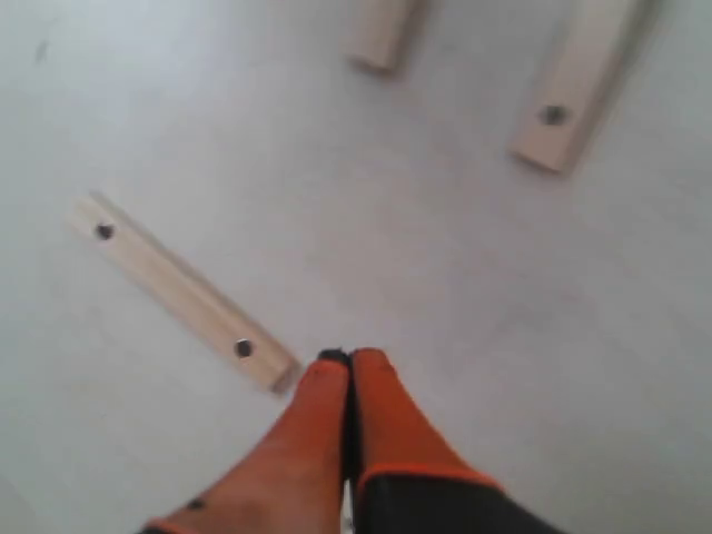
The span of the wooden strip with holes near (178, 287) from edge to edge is 0.7 in.
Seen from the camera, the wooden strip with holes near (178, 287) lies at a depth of 9.0 in.
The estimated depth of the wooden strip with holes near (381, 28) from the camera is 8.4 in.
